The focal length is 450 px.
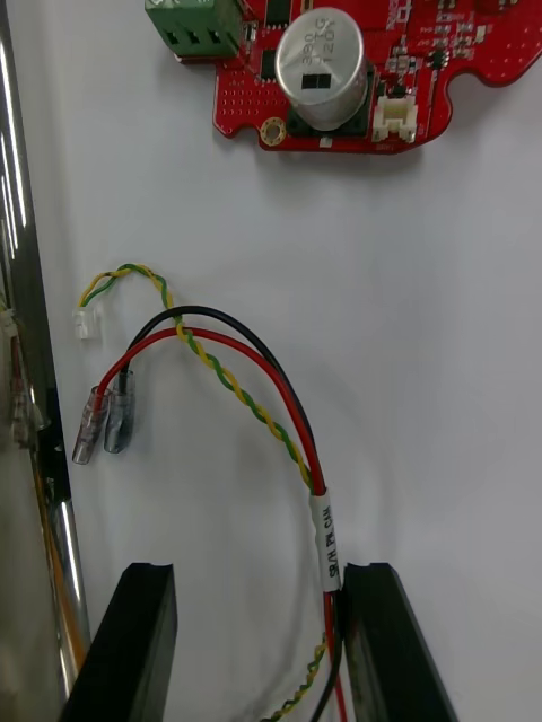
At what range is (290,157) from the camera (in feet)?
0.341

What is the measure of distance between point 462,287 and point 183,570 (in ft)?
0.354

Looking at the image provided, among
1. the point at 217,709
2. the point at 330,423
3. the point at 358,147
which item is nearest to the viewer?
the point at 358,147

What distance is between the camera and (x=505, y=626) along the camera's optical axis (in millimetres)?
120

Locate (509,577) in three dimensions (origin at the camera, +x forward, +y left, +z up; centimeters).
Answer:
(11.7, -6.6, -5.7)

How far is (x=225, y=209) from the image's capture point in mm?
108

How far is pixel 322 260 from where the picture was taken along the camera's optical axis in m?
0.107

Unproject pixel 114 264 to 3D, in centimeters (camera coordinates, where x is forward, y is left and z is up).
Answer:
(11.4, 3.8, 2.5)

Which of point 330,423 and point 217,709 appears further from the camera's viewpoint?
point 217,709

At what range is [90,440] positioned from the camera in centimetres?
12.5

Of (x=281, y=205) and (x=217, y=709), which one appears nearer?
(x=281, y=205)

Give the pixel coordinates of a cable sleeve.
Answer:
(326,543)

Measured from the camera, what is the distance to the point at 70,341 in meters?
0.120

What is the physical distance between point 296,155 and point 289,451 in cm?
7.2

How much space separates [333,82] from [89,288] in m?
0.076

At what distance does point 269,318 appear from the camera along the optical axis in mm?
112

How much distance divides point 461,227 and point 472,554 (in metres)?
0.084

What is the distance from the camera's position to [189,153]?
10.7 centimetres
